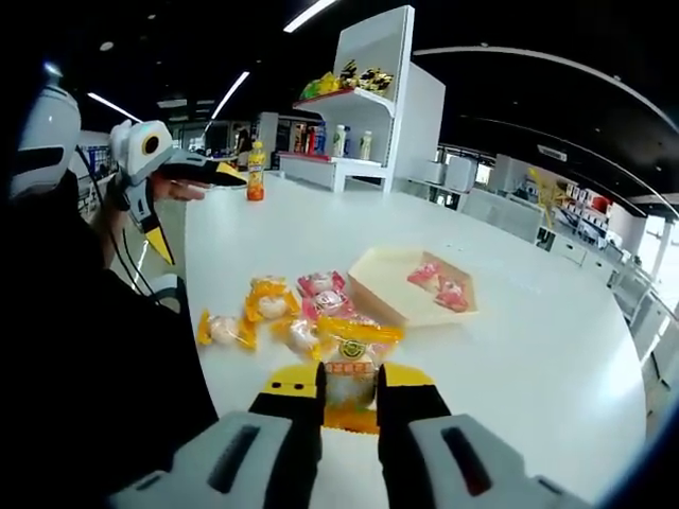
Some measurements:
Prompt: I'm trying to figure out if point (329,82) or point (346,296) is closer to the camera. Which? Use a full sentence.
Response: Of point (329,82) and point (346,296), nearest the camera position is point (346,296).

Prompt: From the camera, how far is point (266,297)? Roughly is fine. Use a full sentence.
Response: The estimated depth of point (266,297) from the camera is 26 cm.

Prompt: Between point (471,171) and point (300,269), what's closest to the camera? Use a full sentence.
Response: Point (471,171) and point (300,269) differ in depth, and the closer of them is point (300,269).

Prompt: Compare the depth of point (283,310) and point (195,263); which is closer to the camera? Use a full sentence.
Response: Comparing point (283,310) and point (195,263), the smaller distance from the camera belongs to point (283,310).

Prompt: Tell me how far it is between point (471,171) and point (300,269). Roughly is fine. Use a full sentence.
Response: The segment joining point (471,171) and point (300,269) has a length of 253 cm.

